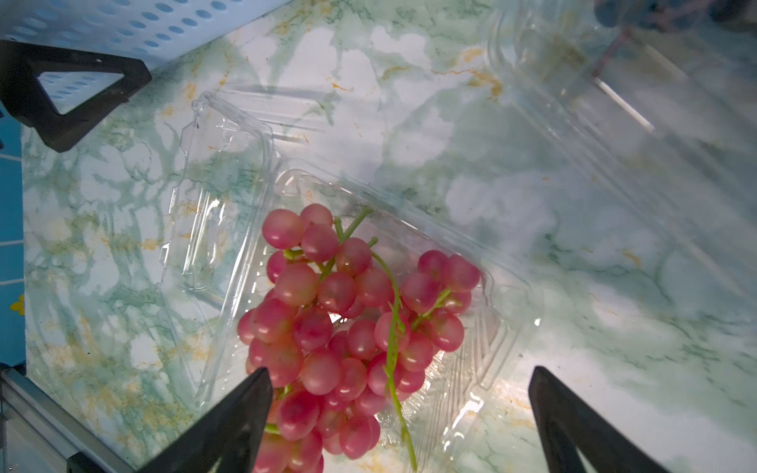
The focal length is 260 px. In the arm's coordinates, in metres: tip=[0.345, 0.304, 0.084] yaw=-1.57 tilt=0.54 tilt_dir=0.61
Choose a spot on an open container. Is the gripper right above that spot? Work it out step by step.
Open container: pixel (483, 347)
Going straight down, the gripper lands at: (420, 336)
Offset right in the image ≈ 0.030 m
Offset up in the image ≈ -0.014 m
Image right, in the arm's axes = (cos(yaw), sin(yaw)) = (cos(-1.57), sin(-1.57)) = (0.001, -1.000)
Image up, in the arm's axes = (-sin(yaw), cos(yaw)) = (1.000, 0.001)
Move = offset right × image right + offset up × image up = 0.030 × (0.001, -1.000) + (-0.014) × (1.000, 0.001) = (-0.014, -0.030) m
Target = tip + move = (0.345, 0.304) + (-0.014, -0.030) = (0.331, 0.274) m
Distance to move = √((-0.014)² + (-0.030)²) = 0.033 m
Lined up (within 0.02 m)? 0.033 ≥ 0.02, so no
